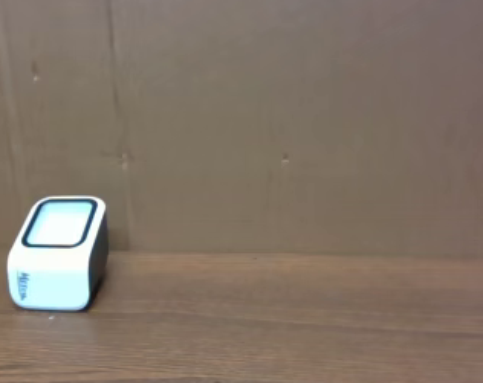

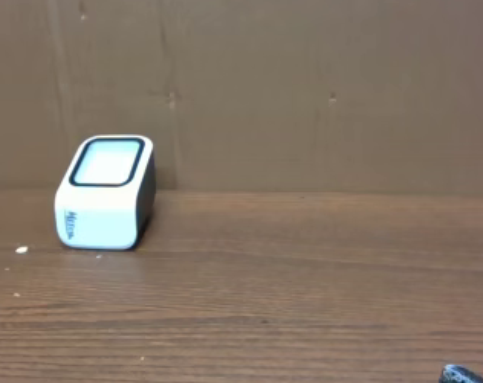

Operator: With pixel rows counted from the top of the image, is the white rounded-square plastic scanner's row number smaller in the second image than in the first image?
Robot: Yes
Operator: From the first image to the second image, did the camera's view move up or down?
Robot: Down
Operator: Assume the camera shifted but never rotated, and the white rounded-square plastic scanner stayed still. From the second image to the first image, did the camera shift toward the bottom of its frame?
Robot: No
